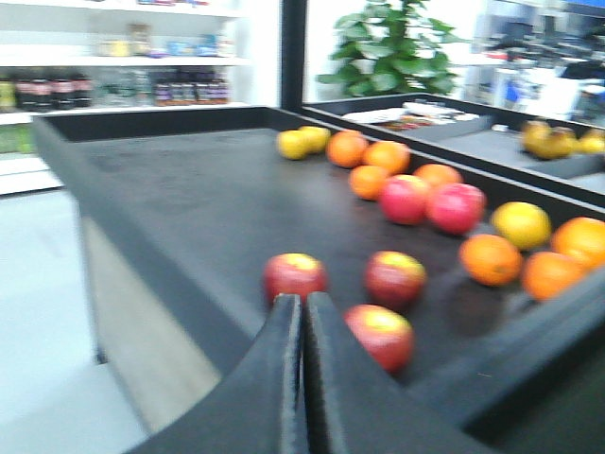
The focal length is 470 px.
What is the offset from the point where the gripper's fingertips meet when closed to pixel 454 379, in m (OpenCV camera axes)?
(0.135, 0.117, 0.293)

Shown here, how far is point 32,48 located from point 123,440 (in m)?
2.48

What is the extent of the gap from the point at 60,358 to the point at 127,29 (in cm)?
232.2

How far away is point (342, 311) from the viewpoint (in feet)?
1.99

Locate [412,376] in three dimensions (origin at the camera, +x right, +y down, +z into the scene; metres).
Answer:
(0.121, 0.177, 0.506)

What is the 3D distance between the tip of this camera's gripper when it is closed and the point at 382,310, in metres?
0.38

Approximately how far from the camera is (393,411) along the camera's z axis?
0.07 metres

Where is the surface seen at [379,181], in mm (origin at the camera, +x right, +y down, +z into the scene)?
(166, -66, 980)

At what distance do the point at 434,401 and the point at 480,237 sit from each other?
1.230ft

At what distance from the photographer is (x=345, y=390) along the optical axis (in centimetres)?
7.5

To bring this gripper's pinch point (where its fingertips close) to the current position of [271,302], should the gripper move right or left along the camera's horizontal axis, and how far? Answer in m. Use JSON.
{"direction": "left", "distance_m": 0.034}

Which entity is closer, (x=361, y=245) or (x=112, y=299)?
(x=361, y=245)

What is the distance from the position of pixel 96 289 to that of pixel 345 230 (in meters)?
0.76

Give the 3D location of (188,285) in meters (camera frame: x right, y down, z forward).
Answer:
(-0.129, 0.084, 0.542)

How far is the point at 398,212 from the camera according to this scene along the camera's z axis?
2.836ft

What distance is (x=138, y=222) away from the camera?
0.66 m

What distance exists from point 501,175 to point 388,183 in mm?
360

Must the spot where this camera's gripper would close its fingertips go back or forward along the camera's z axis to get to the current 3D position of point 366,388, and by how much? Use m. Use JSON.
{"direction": "back", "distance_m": 0.045}

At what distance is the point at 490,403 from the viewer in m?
0.39

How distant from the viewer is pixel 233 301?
49.7 centimetres

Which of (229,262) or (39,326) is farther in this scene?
(39,326)

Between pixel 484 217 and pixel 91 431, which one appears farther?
pixel 91 431

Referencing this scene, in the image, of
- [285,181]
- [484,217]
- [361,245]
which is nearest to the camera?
[361,245]

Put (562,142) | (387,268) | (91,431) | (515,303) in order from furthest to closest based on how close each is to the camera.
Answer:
(562,142), (91,431), (515,303), (387,268)

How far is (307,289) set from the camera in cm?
54.1

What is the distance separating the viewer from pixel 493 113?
1.81m

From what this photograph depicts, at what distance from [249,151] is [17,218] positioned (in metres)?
1.69
